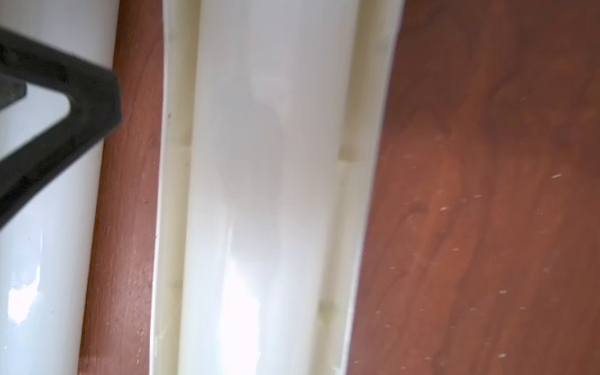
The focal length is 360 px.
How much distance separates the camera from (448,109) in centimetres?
20.5

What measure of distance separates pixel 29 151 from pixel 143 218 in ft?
0.452

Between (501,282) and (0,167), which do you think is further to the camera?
(501,282)

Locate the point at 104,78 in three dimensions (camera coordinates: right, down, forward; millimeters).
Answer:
(-50, -26, 86)

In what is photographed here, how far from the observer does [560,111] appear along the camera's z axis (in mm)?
208

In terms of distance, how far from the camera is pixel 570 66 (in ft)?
0.673

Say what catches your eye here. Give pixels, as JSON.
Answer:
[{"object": "plastic wrap roll", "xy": [268, 165]}]

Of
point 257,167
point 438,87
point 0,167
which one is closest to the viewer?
point 0,167

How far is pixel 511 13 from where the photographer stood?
0.200 metres

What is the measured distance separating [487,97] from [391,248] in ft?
0.287

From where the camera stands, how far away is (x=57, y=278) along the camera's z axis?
18.4cm

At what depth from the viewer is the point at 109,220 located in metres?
0.201

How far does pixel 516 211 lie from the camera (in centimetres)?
21.3

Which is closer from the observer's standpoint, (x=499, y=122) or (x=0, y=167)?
(x=0, y=167)

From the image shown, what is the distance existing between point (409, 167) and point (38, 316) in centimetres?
22.4

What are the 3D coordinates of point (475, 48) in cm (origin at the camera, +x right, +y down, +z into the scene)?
(8.6, -6.5, 20.2)

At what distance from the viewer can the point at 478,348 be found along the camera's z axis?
0.223 m

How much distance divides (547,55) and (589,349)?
15.2cm
